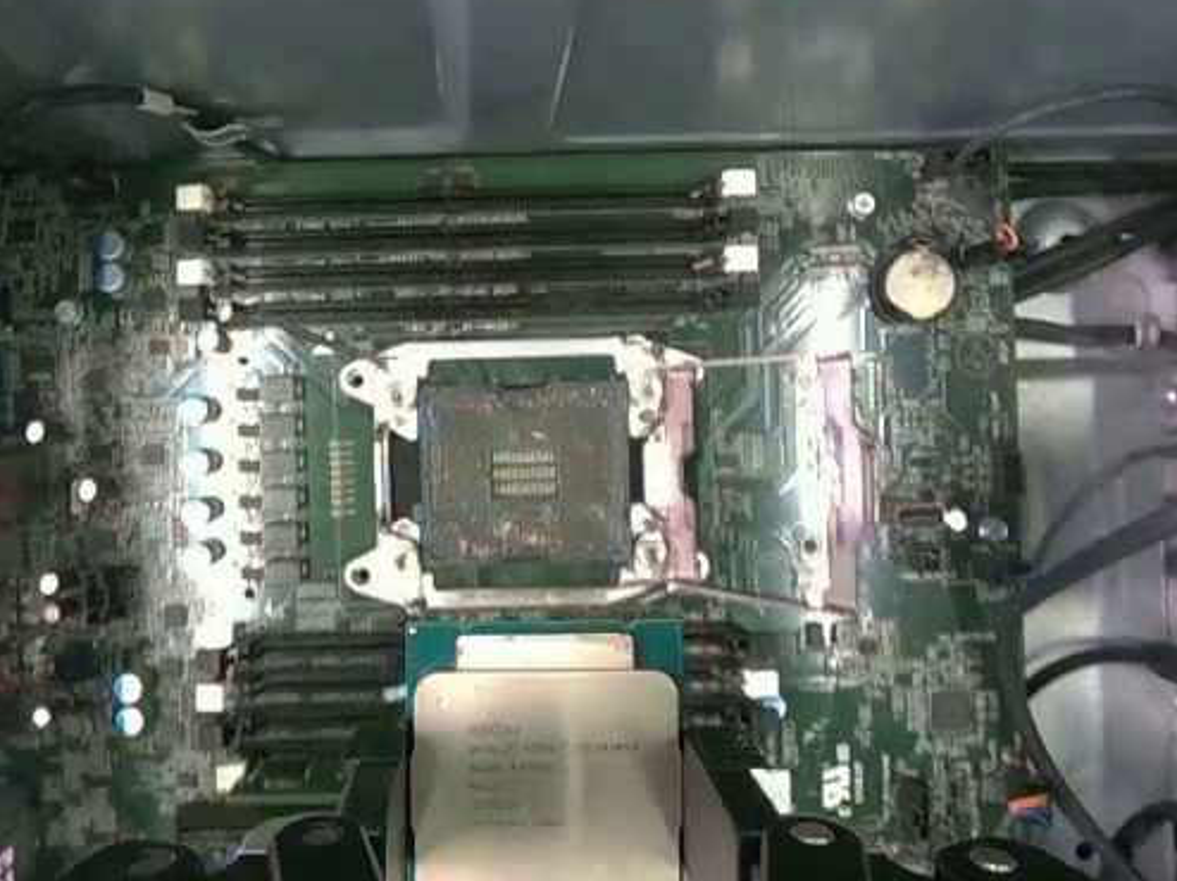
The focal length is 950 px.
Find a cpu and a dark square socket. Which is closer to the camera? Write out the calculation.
Cpu: pixel (542, 798), depth ≈ 14.6 cm
Dark square socket: pixel (518, 472), depth ≈ 26.7 cm
Compare the depths: 14.6 < 26.7
Closer: cpu
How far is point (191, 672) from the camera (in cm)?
26.8
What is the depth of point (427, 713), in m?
0.15
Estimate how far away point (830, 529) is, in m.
0.27
